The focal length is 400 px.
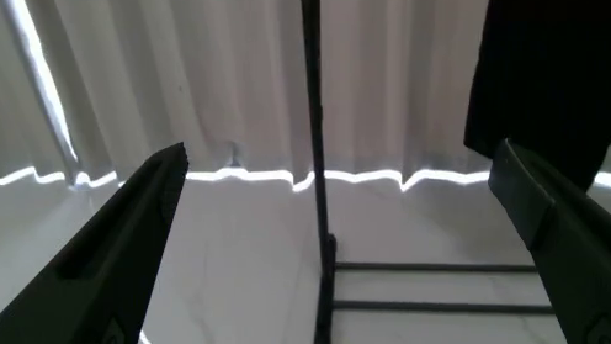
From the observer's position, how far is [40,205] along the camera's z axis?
1478 mm

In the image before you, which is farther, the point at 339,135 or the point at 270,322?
the point at 339,135

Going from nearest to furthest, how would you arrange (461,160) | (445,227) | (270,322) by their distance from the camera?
(270,322)
(445,227)
(461,160)

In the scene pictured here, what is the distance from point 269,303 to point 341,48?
2.732 ft

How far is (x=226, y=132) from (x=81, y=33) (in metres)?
0.59

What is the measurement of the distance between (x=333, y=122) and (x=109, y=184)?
3.004 ft

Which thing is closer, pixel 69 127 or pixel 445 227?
pixel 445 227

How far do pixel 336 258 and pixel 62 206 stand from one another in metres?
1.04

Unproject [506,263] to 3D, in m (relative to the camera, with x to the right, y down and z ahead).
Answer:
(0.554, 0.251, 1.089)

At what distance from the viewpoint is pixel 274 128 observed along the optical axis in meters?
1.51

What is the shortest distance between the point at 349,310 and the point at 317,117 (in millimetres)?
492

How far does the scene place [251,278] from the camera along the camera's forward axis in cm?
110.5

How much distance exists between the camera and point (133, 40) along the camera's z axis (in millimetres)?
1383

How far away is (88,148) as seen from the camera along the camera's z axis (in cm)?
156.8

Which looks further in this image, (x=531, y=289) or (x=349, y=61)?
(x=349, y=61)

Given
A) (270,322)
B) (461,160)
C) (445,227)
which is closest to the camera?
(270,322)

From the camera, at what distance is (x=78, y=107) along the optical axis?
1.49 metres

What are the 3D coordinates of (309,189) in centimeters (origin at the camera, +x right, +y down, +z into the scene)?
(1.8, 6.4, 146.7)

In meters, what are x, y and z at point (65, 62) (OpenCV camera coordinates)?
(-0.843, -0.387, 1.397)

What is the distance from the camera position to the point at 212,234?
4.225 ft

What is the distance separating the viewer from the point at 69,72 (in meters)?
1.42

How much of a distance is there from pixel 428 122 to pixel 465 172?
0.767ft

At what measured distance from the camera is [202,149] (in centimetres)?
163.5
